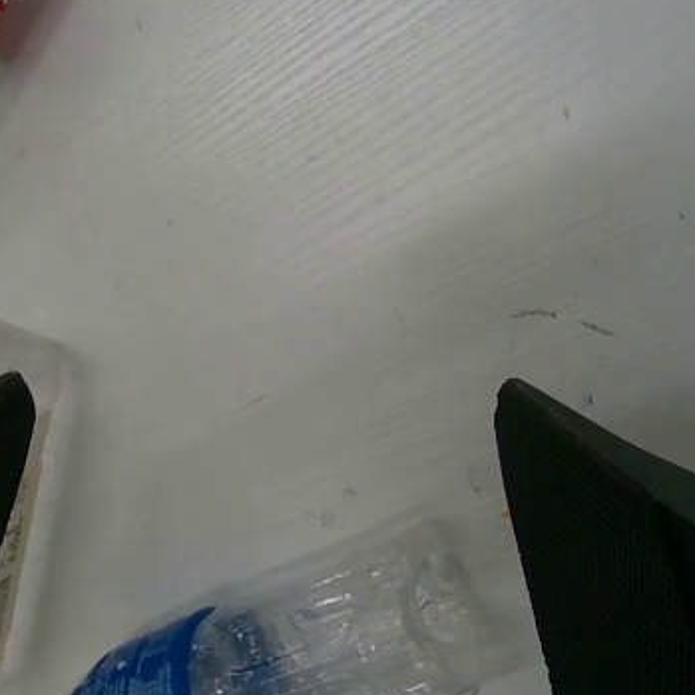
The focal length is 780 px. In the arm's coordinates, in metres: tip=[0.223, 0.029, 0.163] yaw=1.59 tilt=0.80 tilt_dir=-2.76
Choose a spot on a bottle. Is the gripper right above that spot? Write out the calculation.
Bottle: pixel (359, 648)
Where the gripper would land: (419, 290)
Offset right in the image ≈ -0.019 m
Offset up in the image ≈ -0.152 m
Image right, in the arm's axes = (cos(yaw), sin(yaw)) = (cos(1.59), sin(1.59)) = (-0.019, 1.000)
Image up, in the arm's axes = (-sin(yaw), cos(yaw)) = (-1.000, -0.019)
Move = offset right × image right + offset up × image up = -0.019 × (-0.019, 1.000) + (-0.152) × (-1.000, -0.019) = (0.152, -0.016) m
New position = tip + move = (0.223, 0.029) + (0.152, -0.016) = (0.375, 0.013) m
Length of the move = √(0.152² + (-0.016)²) = 0.153 m
Lined up (within 0.02 m)? 0.153 ≥ 0.02, so no
